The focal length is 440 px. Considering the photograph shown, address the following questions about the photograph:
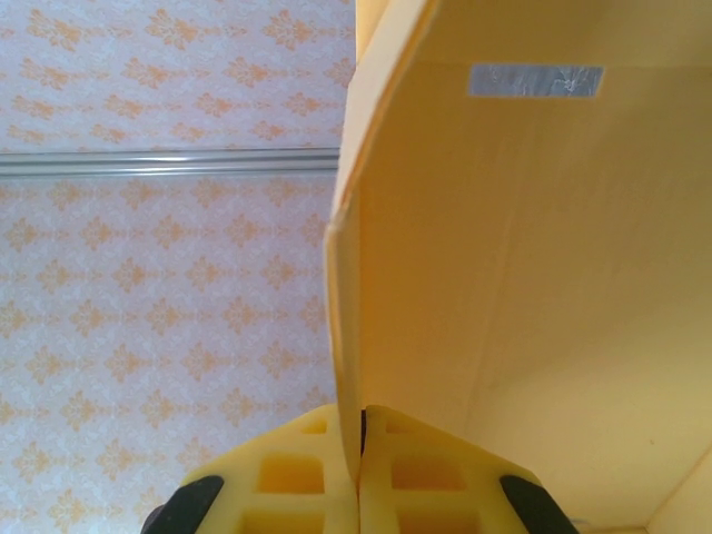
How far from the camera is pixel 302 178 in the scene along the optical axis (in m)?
0.754

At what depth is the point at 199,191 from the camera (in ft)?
2.432

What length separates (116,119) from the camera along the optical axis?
0.626 metres

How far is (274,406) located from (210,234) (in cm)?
30.0

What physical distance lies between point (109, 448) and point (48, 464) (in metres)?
0.088

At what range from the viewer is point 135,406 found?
26.05 inches

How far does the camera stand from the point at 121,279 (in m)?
0.705

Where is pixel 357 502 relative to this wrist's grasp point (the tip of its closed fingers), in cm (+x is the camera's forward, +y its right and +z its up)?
(-3.5, -0.1, 0.3)

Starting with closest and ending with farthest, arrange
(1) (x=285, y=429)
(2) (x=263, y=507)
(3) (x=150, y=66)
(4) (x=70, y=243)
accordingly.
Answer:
(2) (x=263, y=507)
(1) (x=285, y=429)
(3) (x=150, y=66)
(4) (x=70, y=243)

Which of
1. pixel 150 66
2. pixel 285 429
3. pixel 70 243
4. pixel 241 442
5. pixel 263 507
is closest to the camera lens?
pixel 263 507

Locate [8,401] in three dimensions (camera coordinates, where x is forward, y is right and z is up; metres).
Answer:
(0.654, -0.535, -0.209)

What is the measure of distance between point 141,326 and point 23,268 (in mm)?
219

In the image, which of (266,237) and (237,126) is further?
(266,237)

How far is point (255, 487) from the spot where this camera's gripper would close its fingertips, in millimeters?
35

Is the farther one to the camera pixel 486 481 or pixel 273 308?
pixel 273 308

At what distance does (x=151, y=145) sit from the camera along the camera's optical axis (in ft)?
2.303

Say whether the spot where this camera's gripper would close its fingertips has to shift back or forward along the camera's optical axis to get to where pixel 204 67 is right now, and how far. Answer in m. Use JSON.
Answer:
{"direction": "forward", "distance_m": 0.428}

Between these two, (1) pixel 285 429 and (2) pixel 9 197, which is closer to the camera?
(1) pixel 285 429

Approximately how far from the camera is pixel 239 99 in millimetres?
590

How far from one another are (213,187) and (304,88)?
269 mm

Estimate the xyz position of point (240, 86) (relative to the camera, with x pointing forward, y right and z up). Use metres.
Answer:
(0.560, -0.155, 0.229)

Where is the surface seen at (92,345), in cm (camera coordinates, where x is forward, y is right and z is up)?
(68.0, -42.2, -12.9)

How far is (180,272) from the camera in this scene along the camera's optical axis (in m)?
0.711

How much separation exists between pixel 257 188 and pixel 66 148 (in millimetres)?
311

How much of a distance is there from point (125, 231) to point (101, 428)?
311 millimetres

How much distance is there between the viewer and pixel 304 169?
740 millimetres

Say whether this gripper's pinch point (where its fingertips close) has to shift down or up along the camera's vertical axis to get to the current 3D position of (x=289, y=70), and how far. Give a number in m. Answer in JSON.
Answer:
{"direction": "up", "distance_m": 0.272}
